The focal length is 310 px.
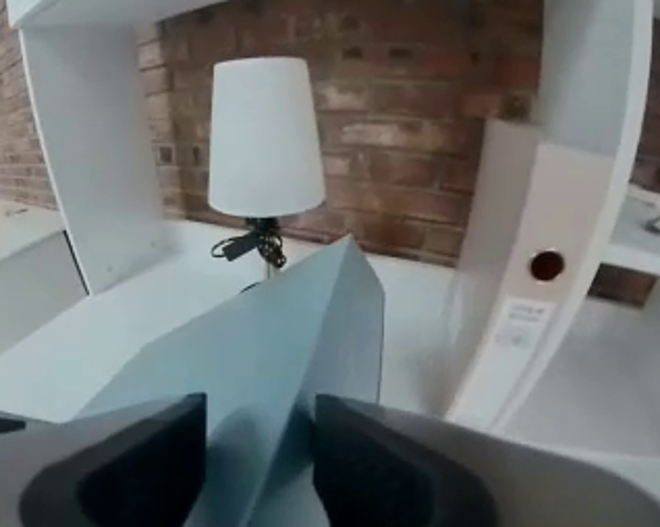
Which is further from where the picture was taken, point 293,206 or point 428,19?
point 428,19

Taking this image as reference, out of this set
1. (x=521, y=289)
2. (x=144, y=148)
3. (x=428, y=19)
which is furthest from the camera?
(x=144, y=148)

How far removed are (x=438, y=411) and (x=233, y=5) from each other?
729mm

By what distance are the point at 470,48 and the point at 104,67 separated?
624 mm

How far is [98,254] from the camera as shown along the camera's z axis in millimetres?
512

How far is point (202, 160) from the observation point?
2.118 ft

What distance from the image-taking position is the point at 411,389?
16.27 inches

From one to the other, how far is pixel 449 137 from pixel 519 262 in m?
0.328

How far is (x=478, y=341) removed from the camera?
277mm

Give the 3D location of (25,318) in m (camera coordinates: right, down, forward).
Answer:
(-1.021, 0.211, 0.762)

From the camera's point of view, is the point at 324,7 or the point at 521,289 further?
the point at 324,7

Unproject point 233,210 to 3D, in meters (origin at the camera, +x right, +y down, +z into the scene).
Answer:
(-0.110, -0.061, 0.347)

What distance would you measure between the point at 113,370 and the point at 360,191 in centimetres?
51.1

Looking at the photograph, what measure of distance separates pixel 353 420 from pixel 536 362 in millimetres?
274

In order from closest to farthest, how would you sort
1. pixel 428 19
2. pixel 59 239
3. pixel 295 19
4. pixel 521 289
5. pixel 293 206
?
pixel 521 289 < pixel 293 206 < pixel 428 19 < pixel 295 19 < pixel 59 239

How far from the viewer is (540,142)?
18.2 cm

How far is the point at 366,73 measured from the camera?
1.531 ft

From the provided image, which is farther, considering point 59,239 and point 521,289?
point 59,239

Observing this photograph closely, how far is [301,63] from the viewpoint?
314 mm

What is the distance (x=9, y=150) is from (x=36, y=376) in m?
1.362

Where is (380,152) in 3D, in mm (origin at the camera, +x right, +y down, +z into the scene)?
(91, -188, 526)

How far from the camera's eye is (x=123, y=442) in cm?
5.8

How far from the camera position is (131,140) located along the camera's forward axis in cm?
52.5
